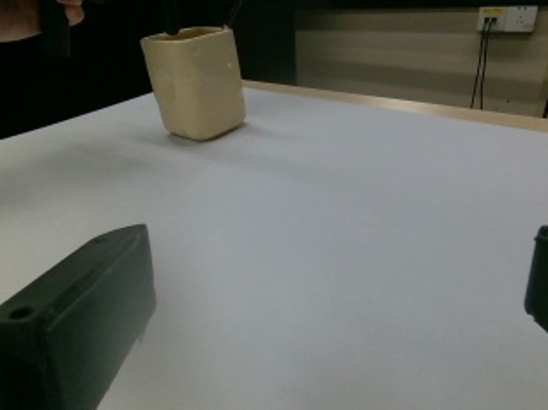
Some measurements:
Please check if the cup located at (190, 57)'s width goes beyond 0.24 meters. Write 1 for yes and 0 for no.
0
